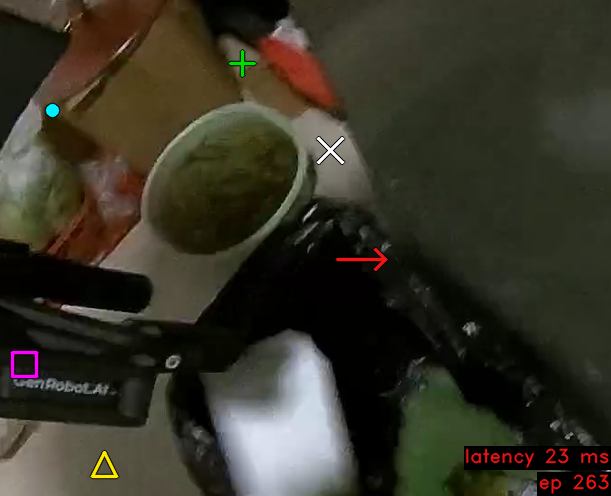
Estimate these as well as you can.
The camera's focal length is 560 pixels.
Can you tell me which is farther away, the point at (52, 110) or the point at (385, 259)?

the point at (52, 110)

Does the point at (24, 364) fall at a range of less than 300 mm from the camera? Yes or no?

Yes

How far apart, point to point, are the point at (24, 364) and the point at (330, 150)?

The distance is about 882 mm.

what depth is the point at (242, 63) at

Close to 1168 mm.

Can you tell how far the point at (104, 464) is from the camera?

Around 856 mm.

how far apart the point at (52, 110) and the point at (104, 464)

Somewhere around 614 mm.

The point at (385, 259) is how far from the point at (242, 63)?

Somewhere around 909 mm.

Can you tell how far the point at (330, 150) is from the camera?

The depth is 987 mm.

